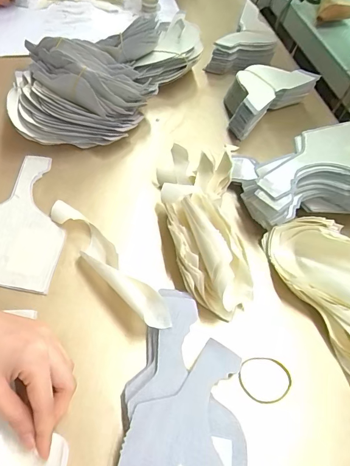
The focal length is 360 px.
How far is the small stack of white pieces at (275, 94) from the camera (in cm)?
53.2
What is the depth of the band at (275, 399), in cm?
32.4
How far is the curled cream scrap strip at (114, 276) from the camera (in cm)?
36.6
